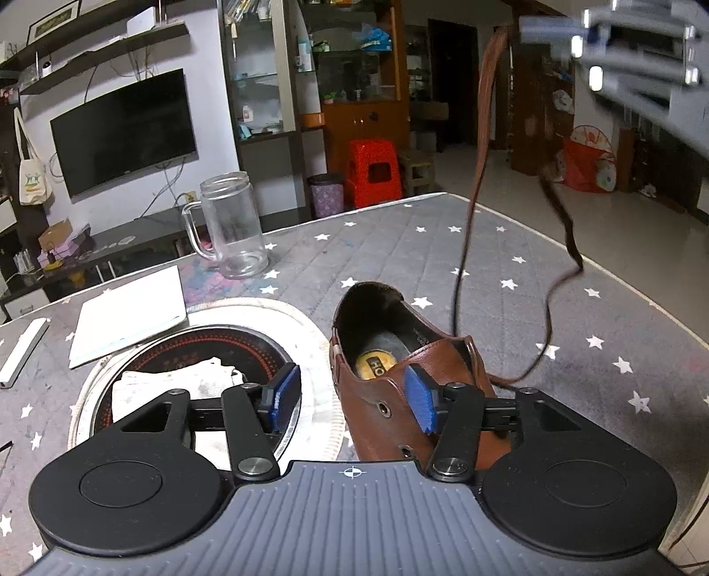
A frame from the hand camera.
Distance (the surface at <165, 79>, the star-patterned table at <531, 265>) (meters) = 2.3
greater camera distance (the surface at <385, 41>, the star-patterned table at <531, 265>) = surface at <385, 41>
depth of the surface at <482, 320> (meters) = 0.3
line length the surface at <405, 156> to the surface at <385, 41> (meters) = 1.0
